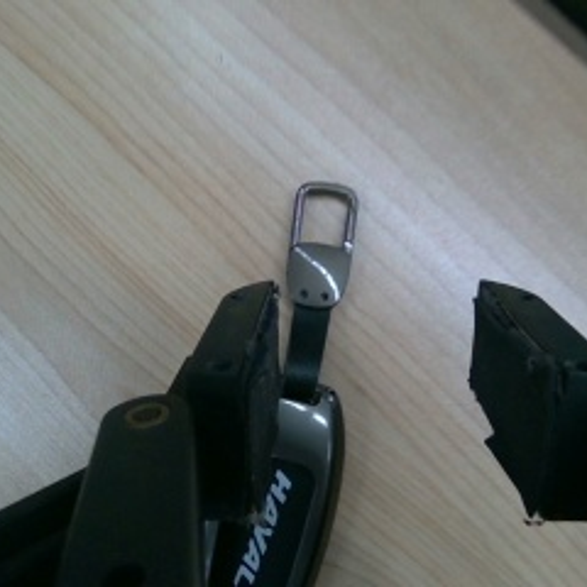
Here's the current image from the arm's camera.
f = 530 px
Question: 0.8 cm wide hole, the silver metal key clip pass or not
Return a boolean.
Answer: false

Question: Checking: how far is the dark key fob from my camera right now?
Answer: 16.3 cm

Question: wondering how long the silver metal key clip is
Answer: 4.3 cm

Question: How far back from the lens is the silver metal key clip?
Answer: 17.5 cm

